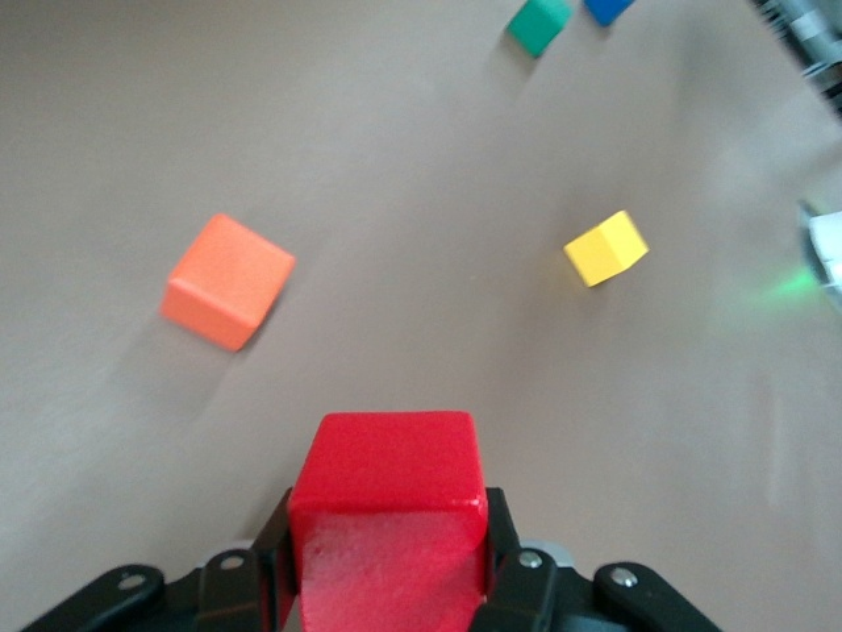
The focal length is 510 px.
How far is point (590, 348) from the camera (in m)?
0.49
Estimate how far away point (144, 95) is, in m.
0.34
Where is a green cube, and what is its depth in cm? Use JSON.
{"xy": [540, 20], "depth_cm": 57.8}
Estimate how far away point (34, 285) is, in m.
0.27
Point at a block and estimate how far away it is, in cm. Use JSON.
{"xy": [387, 500], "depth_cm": 12.6}
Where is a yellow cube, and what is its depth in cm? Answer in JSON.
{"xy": [612, 246], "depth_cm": 47.9}
